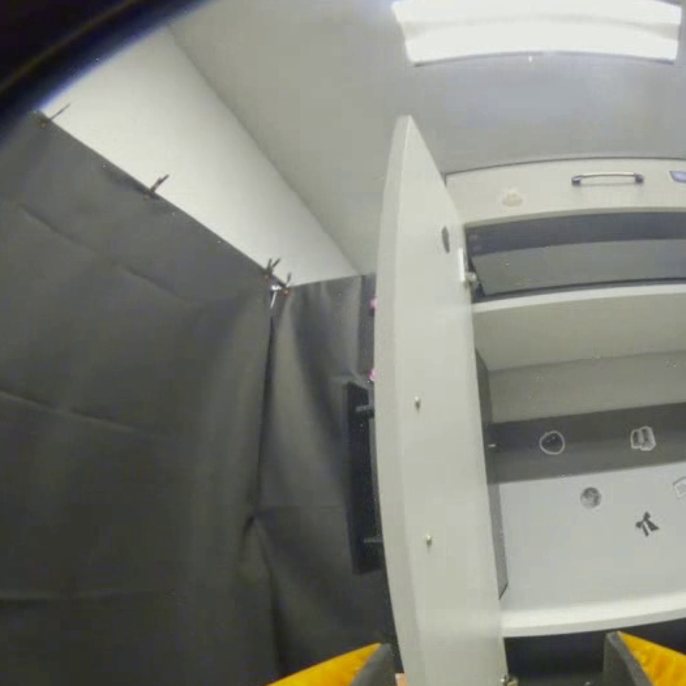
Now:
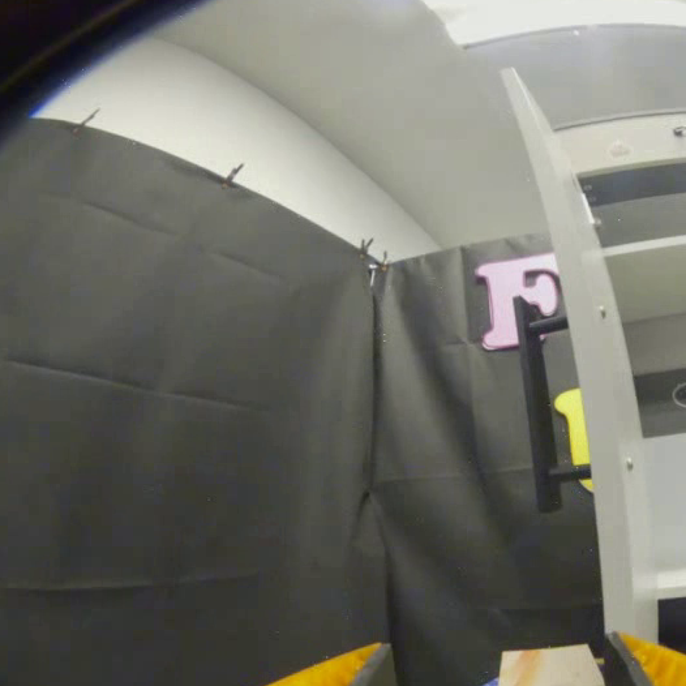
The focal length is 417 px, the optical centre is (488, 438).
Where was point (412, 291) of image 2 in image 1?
[309, 318]
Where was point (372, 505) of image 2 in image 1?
[256, 530]
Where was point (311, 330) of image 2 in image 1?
[207, 352]
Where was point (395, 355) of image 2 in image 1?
[286, 381]
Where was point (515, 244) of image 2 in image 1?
hidden
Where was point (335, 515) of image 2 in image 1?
[221, 539]
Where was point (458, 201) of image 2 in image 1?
[375, 222]
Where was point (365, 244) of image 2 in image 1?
[272, 265]
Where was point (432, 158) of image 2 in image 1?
[357, 177]
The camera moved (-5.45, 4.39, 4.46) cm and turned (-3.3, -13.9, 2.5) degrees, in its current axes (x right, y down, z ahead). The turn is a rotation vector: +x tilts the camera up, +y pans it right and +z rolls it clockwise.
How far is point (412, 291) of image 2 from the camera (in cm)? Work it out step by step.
Same point in image 1: (309, 318)
Lens distortion: too large to triangulate
Estimated depth: about 142.4 cm
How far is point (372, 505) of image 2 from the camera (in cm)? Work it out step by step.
Same point in image 1: (256, 530)
Lens distortion: too large to triangulate
Estimated depth: about 124.7 cm
